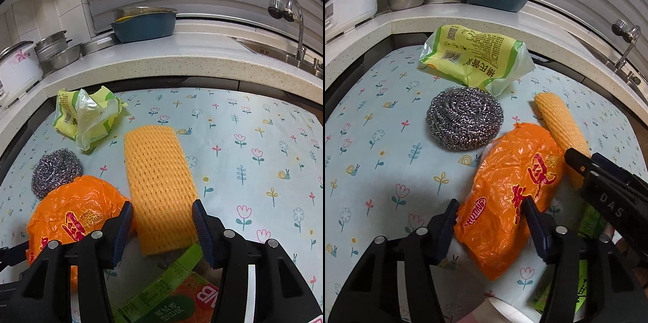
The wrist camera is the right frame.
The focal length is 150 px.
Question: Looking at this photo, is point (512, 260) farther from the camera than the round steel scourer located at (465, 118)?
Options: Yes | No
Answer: No

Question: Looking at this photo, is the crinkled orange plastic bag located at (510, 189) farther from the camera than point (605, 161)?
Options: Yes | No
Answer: No

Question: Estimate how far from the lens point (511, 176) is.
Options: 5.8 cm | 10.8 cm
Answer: 10.8 cm

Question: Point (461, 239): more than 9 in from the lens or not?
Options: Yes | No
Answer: No

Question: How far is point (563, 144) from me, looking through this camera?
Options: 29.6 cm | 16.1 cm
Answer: 16.1 cm

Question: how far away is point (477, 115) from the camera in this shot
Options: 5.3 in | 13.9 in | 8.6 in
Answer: 5.3 in

